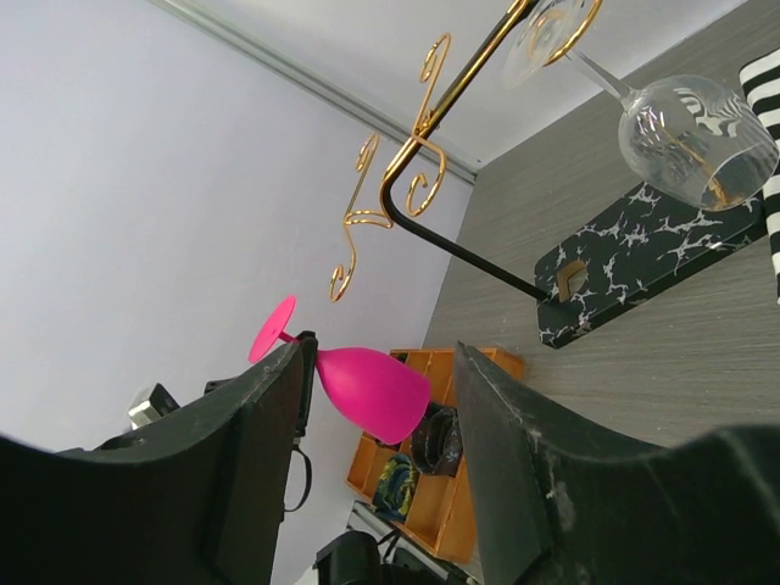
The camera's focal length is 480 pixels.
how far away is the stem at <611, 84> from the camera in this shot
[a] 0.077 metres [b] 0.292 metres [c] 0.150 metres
b
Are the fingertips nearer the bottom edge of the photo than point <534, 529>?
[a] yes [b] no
b
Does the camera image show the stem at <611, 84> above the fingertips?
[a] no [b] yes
b
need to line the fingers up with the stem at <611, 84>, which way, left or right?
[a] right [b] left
a
